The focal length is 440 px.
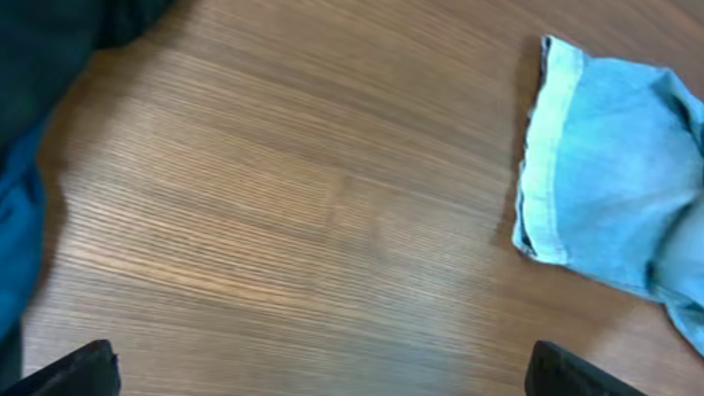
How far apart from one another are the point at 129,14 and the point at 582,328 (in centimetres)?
41.7

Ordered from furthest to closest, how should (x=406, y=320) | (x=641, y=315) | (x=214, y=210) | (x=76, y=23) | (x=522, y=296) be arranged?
(x=641, y=315)
(x=522, y=296)
(x=406, y=320)
(x=214, y=210)
(x=76, y=23)

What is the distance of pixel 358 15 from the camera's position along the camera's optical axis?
31.0cm

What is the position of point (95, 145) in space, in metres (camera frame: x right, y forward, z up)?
(-0.144, 0.236, 0.030)

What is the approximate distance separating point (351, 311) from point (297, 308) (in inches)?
1.52

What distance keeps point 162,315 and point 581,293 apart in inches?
13.59

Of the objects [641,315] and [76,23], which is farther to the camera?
[641,315]

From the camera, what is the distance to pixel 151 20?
0.23m

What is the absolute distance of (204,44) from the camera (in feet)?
0.86

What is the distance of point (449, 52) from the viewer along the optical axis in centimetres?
34.2

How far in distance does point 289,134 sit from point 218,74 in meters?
0.06

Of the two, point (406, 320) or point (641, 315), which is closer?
point (406, 320)

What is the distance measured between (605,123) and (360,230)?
260 mm

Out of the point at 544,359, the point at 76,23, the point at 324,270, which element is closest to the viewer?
the point at 544,359

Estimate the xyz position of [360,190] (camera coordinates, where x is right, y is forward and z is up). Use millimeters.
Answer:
(5, 304, 5)

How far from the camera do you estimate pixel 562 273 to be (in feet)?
1.26

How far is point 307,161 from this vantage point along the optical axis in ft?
0.95

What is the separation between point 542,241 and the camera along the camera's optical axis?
14.25 inches

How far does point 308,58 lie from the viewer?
0.29 metres

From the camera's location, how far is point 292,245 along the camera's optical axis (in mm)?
282

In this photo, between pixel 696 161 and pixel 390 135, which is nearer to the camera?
pixel 390 135

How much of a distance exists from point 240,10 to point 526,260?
0.29 m

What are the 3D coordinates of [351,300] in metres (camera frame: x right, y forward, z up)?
(-0.001, 0.298, -0.070)
